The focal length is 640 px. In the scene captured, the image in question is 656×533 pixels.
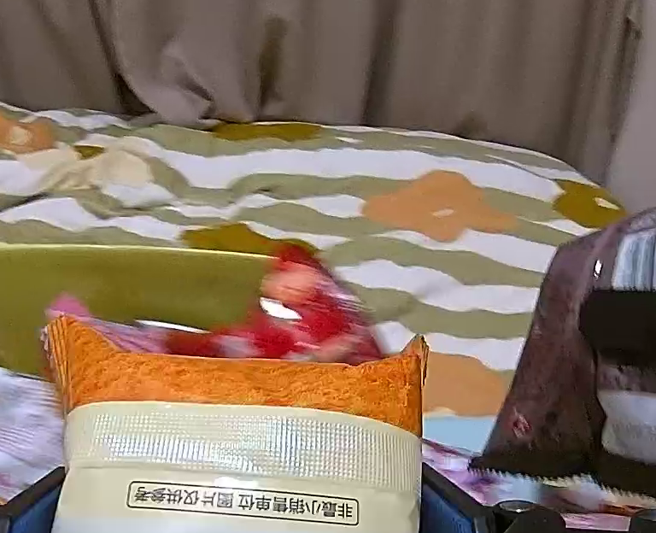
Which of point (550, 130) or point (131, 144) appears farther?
point (550, 130)

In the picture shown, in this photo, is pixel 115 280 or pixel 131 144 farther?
pixel 131 144

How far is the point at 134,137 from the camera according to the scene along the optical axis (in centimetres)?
118.3

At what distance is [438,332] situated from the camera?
89.6 cm

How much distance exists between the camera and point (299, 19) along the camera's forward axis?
51.70 inches

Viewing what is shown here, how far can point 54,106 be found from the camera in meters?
1.44

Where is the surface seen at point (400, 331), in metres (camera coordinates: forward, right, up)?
(0.874, 0.100, -0.089)

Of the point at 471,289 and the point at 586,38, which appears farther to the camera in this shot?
the point at 586,38

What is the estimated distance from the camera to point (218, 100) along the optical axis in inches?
54.82

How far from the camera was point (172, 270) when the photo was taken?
0.43 m

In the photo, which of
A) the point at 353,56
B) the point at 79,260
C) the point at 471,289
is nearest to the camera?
the point at 79,260

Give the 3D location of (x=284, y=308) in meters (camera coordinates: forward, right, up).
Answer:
(0.315, -0.021, -0.021)

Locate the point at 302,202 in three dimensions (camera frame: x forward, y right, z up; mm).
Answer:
(1127, -44, 113)

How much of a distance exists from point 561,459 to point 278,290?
0.17 meters

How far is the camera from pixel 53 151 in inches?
42.91

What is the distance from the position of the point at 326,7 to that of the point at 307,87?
198 millimetres

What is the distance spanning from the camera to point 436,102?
1.55 meters

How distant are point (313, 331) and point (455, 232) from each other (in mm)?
824

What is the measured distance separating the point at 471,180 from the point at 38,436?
1048 millimetres

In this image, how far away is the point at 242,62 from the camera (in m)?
1.37

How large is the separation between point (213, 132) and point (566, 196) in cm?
76.0

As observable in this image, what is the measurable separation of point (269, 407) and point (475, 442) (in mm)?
407

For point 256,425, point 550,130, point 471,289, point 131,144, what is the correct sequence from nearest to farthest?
point 256,425 < point 471,289 < point 131,144 < point 550,130
